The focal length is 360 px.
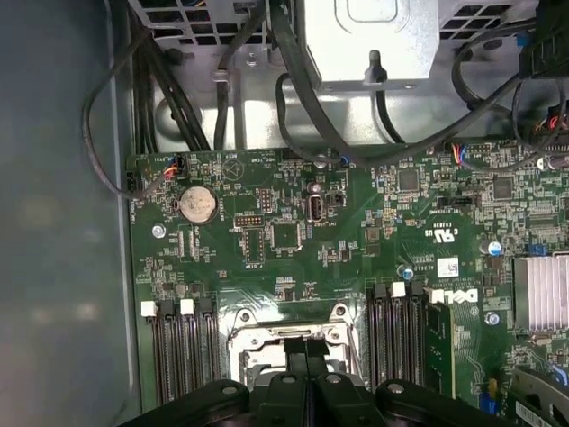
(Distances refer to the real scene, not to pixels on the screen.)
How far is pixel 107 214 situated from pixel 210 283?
2.64 inches

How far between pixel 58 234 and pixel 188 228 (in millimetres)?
74

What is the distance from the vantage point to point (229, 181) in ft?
0.678

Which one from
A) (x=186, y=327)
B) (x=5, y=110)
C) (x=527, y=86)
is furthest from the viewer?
(x=527, y=86)

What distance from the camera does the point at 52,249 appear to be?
0.448ft

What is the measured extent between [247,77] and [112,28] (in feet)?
0.257

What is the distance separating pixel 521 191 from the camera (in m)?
0.215

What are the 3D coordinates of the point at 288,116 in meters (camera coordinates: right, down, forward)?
(0.003, -0.060, 0.221)

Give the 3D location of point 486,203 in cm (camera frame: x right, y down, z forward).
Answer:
(12.3, -0.6, 21.4)

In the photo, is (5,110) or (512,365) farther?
(512,365)

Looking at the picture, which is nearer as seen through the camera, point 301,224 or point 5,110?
point 5,110

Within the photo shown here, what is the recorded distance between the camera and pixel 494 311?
0.216m

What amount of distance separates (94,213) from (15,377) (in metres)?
0.079

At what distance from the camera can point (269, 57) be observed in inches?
8.53

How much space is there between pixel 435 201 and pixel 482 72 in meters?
0.093

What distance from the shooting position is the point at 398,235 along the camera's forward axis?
0.696 ft

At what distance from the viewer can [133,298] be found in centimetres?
20.5

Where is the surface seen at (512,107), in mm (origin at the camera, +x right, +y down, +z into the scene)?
(133, -62, 205)

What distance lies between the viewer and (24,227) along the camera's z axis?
4.78 inches

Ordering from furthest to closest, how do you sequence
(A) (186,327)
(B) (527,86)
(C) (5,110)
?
(B) (527,86) → (A) (186,327) → (C) (5,110)

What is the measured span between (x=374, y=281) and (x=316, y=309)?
1.50 inches

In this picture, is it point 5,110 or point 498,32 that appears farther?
point 498,32

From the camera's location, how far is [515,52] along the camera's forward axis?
228 millimetres
